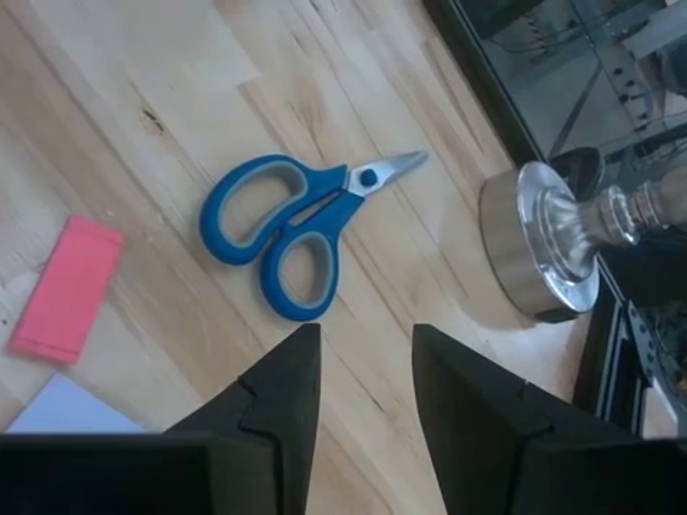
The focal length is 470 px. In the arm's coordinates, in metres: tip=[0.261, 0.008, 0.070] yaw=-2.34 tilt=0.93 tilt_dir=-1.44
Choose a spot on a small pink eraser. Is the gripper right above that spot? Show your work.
Small pink eraser: pixel (59, 314)
Spot straight below the gripper: (195, 366)
Offset right in the image ≈ -0.051 m
Offset up in the image ≈ 0.012 m
Image right, in the arm's axes = (cos(yaw), sin(yaw)) = (cos(-2.34), sin(-2.34)) = (-0.696, -0.718)
Image up, in the arm's axes = (-sin(yaw), cos(yaw)) = (0.718, -0.696)
Move = offset right · image right + offset up · image up = -0.051 · (-0.696, -0.718) + 0.012 · (0.718, -0.696) = (0.044, 0.028) m
Goal = tip + move = (0.261, 0.008) + (0.044, 0.028) = (0.305, 0.036) m
Length of the move = √(0.044² + 0.028²) = 0.052 m
Lined up (within 0.02 m)? 0.052 ≥ 0.02, so no
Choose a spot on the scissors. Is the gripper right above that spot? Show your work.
Scissors: pixel (337, 185)
Spot straight below the gripper: (195, 366)
Offset right in the image ≈ 0.067 m
Offset up in the image ≈ 0.097 m
Image right, in the arm's axes = (cos(yaw), sin(yaw)) = (cos(-2.34), sin(-2.34)) = (-0.696, -0.718)
Image up, in the arm's axes = (-sin(yaw), cos(yaw)) = (0.718, -0.696)
Move = offset right · image right + offset up · image up = 0.067 · (-0.696, -0.718) + 0.097 · (0.718, -0.696) = (0.023, -0.116) m
Goal = tip + move = (0.261, 0.008) + (0.023, -0.116) = (0.284, -0.108) m
Length of the move = √(0.023² + (-0.116)²) = 0.118 m
Lined up (within 0.02 m)? 0.118 ≥ 0.02, so no
